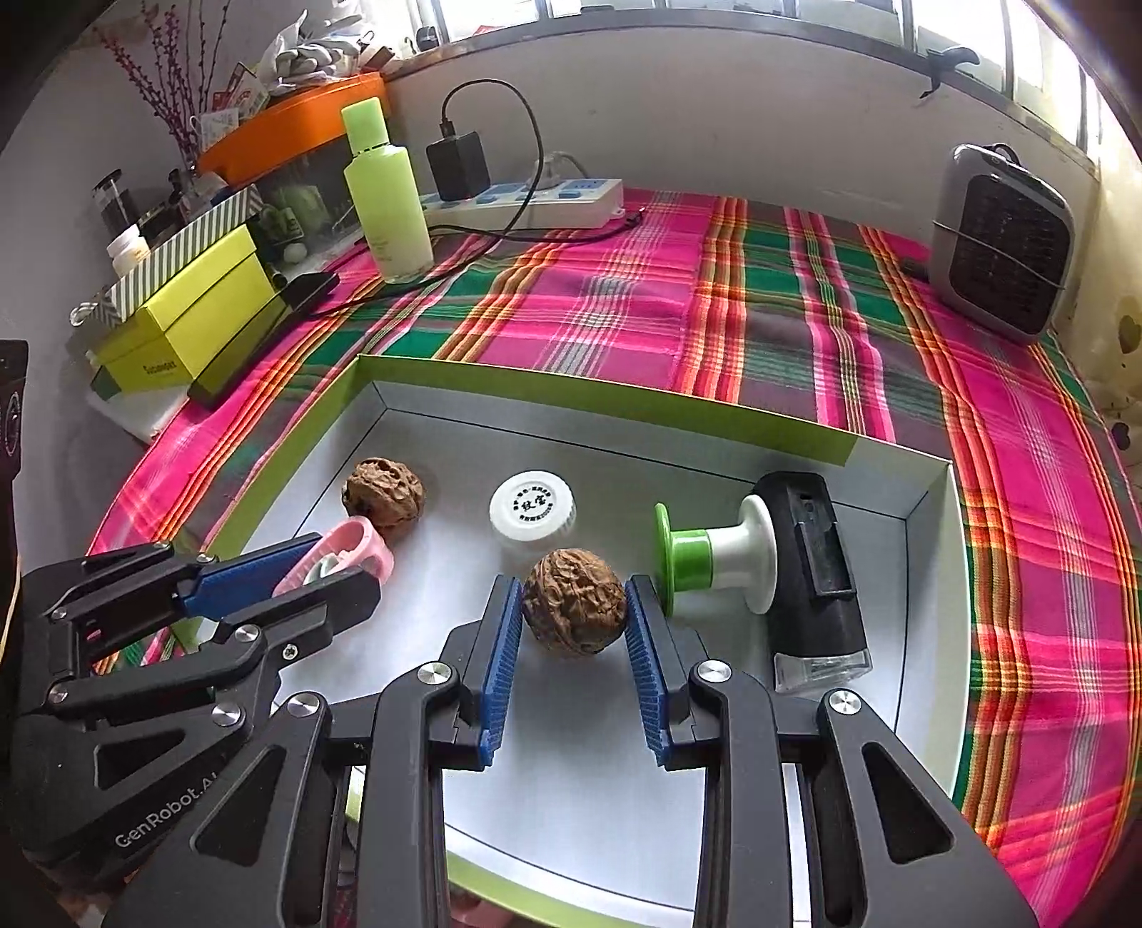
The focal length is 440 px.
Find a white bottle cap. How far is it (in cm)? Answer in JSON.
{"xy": [533, 508], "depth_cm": 13.5}
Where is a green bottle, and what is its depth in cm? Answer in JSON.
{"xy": [386, 193], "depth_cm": 24.7}
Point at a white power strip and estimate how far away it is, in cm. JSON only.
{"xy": [542, 200], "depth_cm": 31.1}
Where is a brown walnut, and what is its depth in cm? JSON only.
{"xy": [575, 601], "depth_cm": 10.7}
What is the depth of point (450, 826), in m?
0.09
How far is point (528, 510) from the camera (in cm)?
13.4
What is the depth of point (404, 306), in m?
0.28
